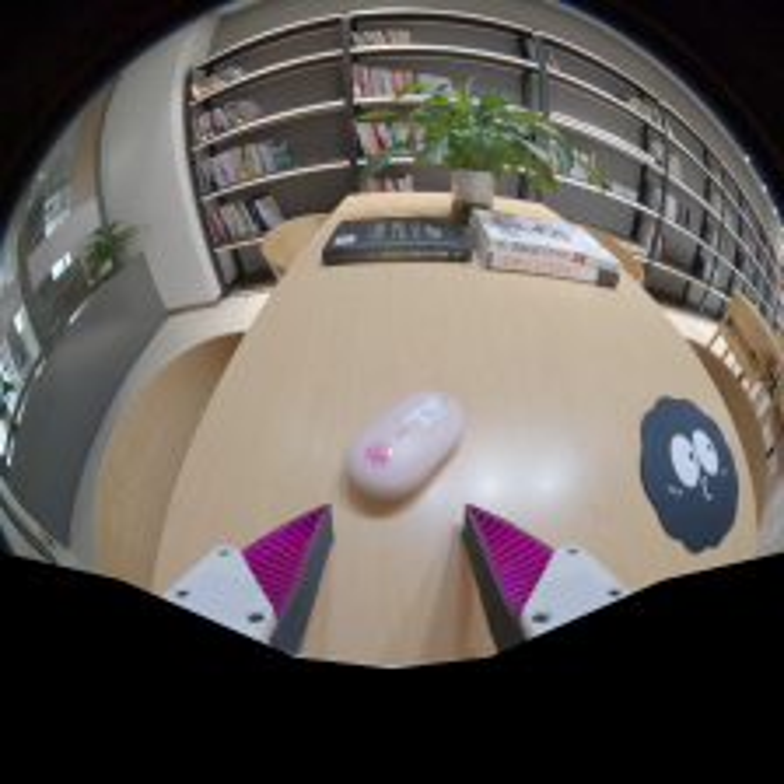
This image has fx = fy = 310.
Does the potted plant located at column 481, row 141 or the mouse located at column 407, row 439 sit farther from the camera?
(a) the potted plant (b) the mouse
(a) the potted plant
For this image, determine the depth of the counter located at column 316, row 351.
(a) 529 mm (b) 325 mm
(b) 325 mm
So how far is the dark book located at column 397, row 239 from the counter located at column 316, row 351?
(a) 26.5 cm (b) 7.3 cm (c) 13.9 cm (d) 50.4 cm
(a) 26.5 cm
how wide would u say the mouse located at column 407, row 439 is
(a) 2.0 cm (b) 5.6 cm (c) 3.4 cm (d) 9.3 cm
(b) 5.6 cm
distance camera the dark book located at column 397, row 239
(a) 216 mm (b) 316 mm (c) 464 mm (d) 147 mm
(c) 464 mm
